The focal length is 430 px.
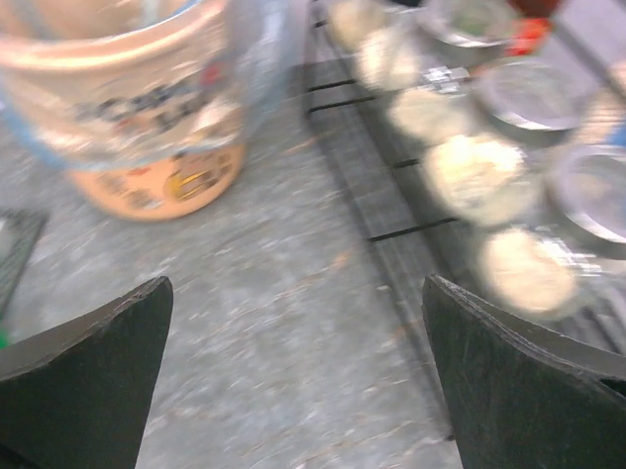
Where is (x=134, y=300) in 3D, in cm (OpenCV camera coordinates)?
(-5.0, 1.8, 11.7)

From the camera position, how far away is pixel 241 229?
0.496 metres

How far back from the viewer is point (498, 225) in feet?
0.993

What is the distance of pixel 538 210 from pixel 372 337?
0.230 meters

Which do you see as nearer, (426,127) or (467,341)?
(467,341)

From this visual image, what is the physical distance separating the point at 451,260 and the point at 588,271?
0.241 m

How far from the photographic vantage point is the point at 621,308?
400 mm

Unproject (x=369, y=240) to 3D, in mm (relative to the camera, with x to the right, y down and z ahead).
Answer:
(65, 7, 492)

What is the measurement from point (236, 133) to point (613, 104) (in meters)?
0.284

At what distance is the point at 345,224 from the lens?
506 millimetres

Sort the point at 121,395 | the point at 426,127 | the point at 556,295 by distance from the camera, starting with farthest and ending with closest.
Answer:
the point at 426,127
the point at 556,295
the point at 121,395

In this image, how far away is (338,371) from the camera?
1.374ft

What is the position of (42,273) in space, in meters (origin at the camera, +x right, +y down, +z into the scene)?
(-0.296, 0.043, 0.456)

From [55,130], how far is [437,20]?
1.005 ft

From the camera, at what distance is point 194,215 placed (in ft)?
1.650

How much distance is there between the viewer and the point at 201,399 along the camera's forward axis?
0.398 meters

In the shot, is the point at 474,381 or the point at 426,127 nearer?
the point at 474,381

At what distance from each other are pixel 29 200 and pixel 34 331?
0.564 ft

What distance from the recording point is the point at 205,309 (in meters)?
0.444

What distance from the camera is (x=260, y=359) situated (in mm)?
421

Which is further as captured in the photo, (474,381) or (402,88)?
(402,88)

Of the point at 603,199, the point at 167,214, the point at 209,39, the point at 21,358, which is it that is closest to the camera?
the point at 21,358

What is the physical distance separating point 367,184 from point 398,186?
0.038m
